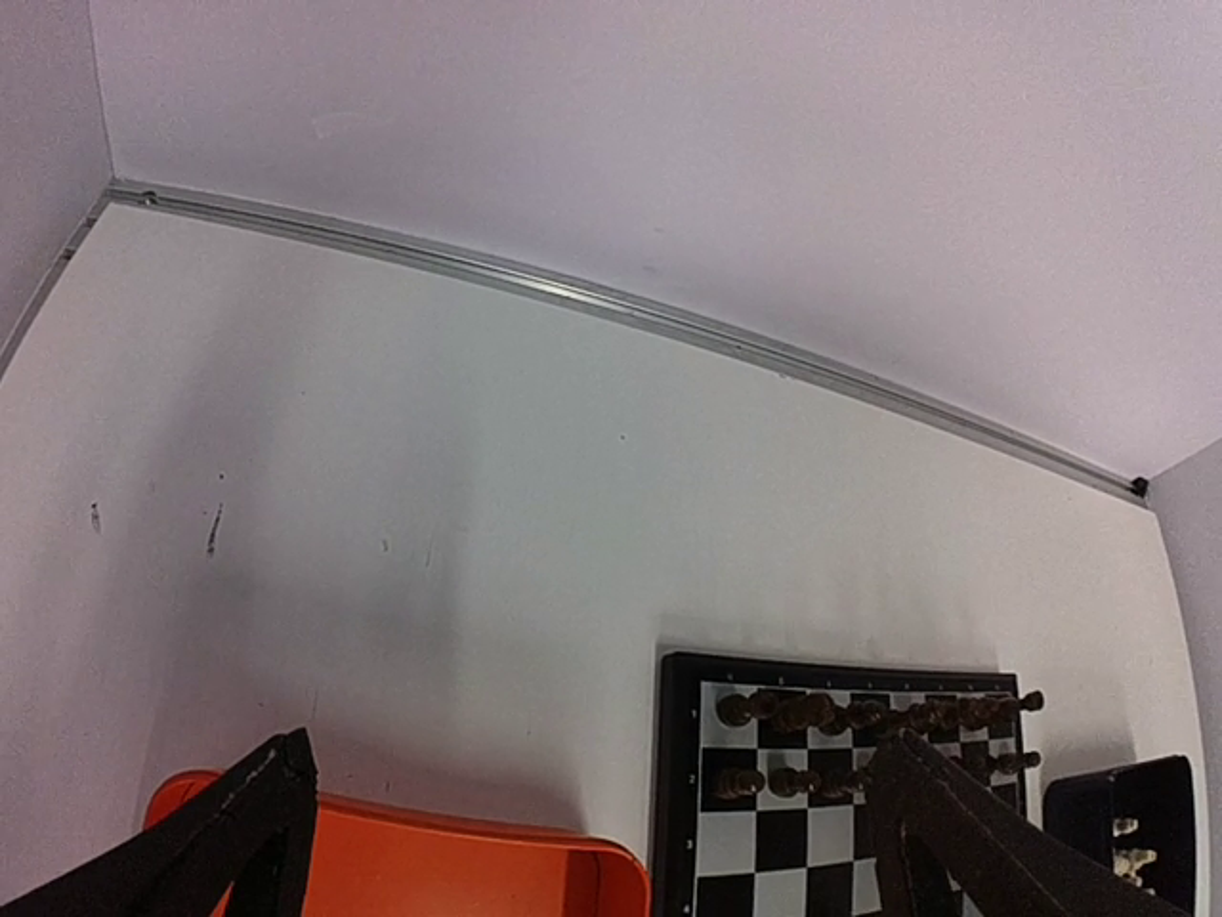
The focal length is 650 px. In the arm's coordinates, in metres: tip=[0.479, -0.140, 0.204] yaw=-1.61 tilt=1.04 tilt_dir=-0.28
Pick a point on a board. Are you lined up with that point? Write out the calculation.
Board: pixel (766, 854)
Spot straight below the gripper: (418, 790)
Offset right in the image ≈ 0.163 m
Offset up in the image ≈ -0.032 m
Image right, in the arm's axes = (cos(yaw), sin(yaw)) = (cos(-1.61), sin(-1.61)) = (-0.039, -0.999)
Image up, in the arm's axes = (-sin(yaw), cos(yaw)) = (0.999, -0.039)
Move = offset right · image right + offset up · image up = 0.163 · (-0.039, -0.999) + (-0.032) · (0.999, -0.039) = (-0.038, -0.162) m
Target = tip + move = (0.479, -0.140) + (-0.038, -0.162) = (0.441, -0.302) m
Length of the move = √((-0.038)² + (-0.162)²) = 0.166 m
Lined up (within 0.02 m)? 0.166 ≥ 0.02, so no
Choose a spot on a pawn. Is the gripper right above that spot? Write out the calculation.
Pawn: pixel (736, 782)
Spot straight below the gripper: (418, 790)
Offset right in the image ≈ 0.136 m
Offset up in the image ≈ 0.006 m
Image right, in the arm's axes = (cos(yaw), sin(yaw)) = (cos(-1.61), sin(-1.61)) = (-0.039, -0.999)
Image up, in the arm's axes = (-sin(yaw), cos(yaw)) = (0.999, -0.039)
Move = offset right · image right + offset up · image up = 0.136 · (-0.039, -0.999) + 0.006 · (0.999, -0.039) = (0.001, -0.136) m
Target = tip + move = (0.479, -0.140) + (0.001, -0.136) = (0.480, -0.276) m
Length of the move = √(0.001² + (-0.136)²) = 0.136 m
Lined up (within 0.02 m)? 0.136 ≥ 0.02, so no
